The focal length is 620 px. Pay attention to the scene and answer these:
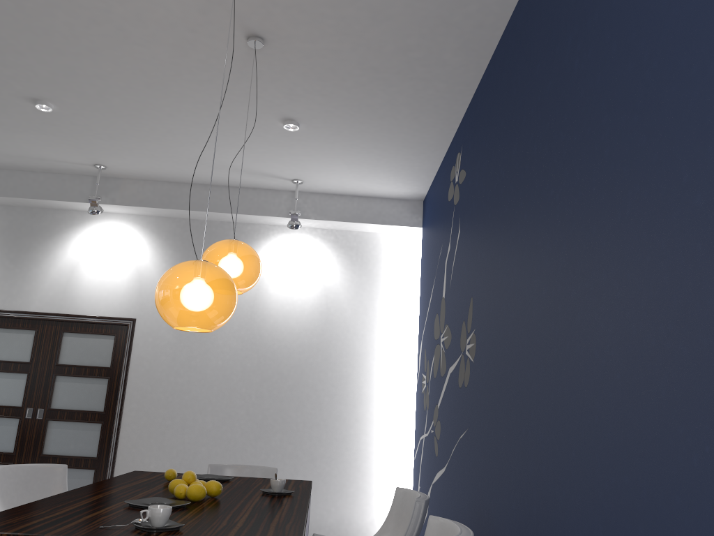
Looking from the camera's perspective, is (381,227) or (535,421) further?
(381,227)

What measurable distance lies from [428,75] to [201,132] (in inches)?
84.6

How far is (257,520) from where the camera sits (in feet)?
7.96

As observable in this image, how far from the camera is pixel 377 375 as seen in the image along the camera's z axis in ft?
21.5

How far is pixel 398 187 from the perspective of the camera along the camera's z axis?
6338 millimetres

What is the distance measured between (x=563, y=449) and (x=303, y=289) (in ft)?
15.0

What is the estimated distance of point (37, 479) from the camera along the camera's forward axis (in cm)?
372

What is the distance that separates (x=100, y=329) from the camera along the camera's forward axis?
6512 millimetres

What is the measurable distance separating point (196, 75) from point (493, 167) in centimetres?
223

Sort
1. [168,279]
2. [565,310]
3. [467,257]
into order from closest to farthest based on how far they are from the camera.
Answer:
[565,310] < [168,279] < [467,257]

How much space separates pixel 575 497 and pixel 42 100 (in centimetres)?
480

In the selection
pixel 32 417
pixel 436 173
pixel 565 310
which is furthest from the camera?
pixel 32 417

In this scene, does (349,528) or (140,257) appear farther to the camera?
(140,257)

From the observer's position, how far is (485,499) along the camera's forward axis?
3.39 m

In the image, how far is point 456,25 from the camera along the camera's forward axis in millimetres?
3694

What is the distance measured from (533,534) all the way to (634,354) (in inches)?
45.1

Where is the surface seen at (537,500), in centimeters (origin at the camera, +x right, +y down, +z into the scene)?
(76, 98, 260)

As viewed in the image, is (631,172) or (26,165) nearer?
(631,172)

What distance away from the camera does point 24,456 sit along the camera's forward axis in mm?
6189

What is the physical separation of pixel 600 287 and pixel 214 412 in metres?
5.03

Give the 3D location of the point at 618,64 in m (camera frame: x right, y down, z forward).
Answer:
(0.89, -0.69, 2.11)

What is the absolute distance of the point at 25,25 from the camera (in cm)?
396

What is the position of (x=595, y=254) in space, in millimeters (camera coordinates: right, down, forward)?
(846, -48, 2196)
